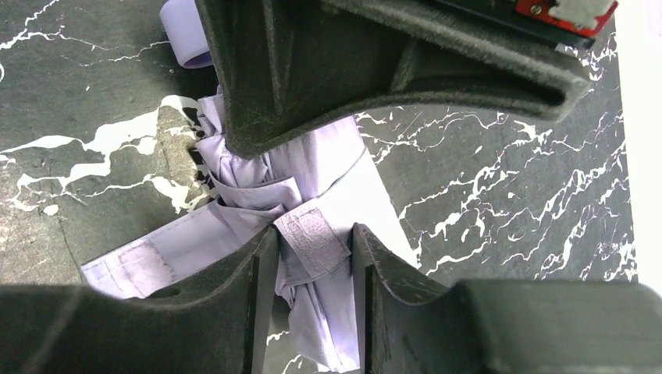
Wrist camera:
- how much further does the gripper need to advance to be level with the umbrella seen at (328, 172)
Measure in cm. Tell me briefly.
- 1.3 centimetres ahead.
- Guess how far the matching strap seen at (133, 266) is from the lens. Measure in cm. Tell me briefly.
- About 14.8 centimetres from the camera.
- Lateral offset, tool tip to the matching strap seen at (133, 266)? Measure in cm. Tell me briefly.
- Probably 8.0 centimetres to the left.
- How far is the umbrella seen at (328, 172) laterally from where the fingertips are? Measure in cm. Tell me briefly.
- It's 0.7 centimetres to the right.
